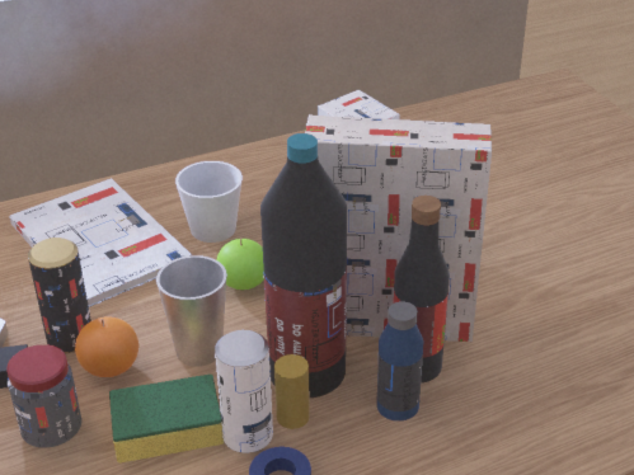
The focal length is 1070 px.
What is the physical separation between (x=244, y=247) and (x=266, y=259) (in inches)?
8.50

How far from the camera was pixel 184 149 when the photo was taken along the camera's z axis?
176.3cm

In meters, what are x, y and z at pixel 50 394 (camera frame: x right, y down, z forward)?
(-0.267, 0.158, 1.102)

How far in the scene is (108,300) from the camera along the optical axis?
1.338 meters

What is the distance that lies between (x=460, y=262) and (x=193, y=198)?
1.226 feet

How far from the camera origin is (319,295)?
1.110 metres

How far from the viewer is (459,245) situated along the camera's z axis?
3.871ft

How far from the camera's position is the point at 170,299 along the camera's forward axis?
3.849ft

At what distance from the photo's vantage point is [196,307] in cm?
117.6

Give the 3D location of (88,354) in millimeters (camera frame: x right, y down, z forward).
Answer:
(-249, 129, 1194)

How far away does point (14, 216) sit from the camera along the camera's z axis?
1456 mm

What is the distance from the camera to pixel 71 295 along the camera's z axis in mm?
1214

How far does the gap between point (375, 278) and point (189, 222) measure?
0.314 metres

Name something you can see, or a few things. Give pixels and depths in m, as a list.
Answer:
- bottle [426, 282]: 1.127 m
- can [244, 390]: 1.075 m

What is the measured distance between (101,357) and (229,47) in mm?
666
